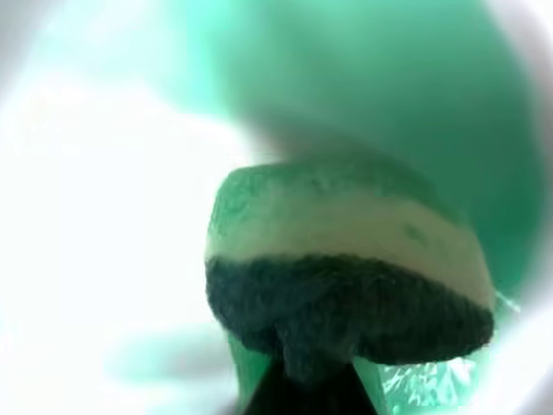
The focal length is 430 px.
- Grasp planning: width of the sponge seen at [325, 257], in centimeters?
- About 4.2 cm.
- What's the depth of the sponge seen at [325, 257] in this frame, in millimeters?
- I'd estimate 84 mm.
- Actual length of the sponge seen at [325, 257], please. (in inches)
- Around 2.5 in, longest side.
